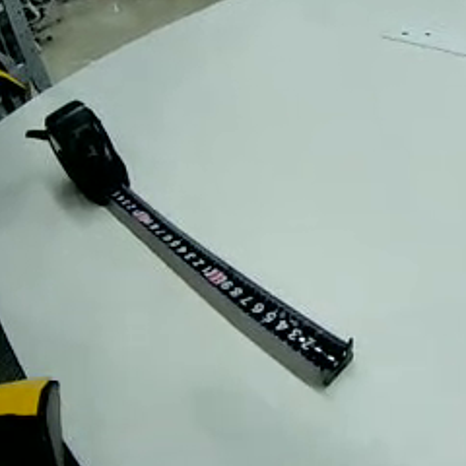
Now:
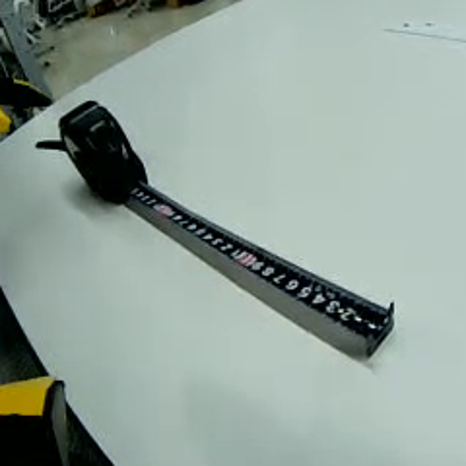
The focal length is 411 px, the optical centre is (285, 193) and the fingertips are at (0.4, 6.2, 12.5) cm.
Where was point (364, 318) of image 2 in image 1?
[323, 349]
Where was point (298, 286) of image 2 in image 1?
[263, 310]
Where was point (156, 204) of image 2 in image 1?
[135, 210]
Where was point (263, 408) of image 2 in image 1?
[222, 428]
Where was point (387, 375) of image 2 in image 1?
[344, 404]
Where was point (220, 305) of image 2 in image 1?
[190, 323]
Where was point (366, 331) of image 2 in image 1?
[323, 363]
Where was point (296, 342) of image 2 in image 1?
[259, 366]
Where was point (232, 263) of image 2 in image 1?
[202, 279]
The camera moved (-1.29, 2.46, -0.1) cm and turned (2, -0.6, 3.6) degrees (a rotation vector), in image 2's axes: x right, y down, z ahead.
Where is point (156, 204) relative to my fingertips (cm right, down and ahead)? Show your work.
Match in image 1: (135, 210)
Lens distortion: small
Corrected for the turn = (135, 210) rotated by (-2, 0.6, -3.6) degrees = (141, 234)
Shift in y = 234 - 204 = 30 px
Pixels from centre = 234 - 193 = 41 px
Depth = (focal length * move down - pixels from centre * move ahead) / shift = (411 * 2.46 - 41 * (-0.1)) / 30 = (1011.06 - (-4.1)) / 30 = 1015.16 / 30 = 33.8 cm
Right of the camera: about -11.0 cm
Down from the camera: about 1.0 cm
From the fingertips = (right, down, depth) - fingertips = (-11.0, 1.0, 33.8) - (0.4, 6.2, 12.5) = (-11.4, -5.2, 21.3) cm
Between the fingers? no
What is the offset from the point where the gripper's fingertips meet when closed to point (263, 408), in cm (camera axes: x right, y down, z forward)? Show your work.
Match in image 1: (222, 428)
Lens distortion: too large to triangulate
Depth: about 19.3 cm
Right of the camera: about -1.2 cm
Down from the camera: about 11.2 cm
From the fingertips = (right, down, depth) - fingertips = (-1.2, 11.2, 19.3) - (0.4, 6.2, 12.5) = (-1.6, 5.0, 6.8) cm
Between the fingers? no
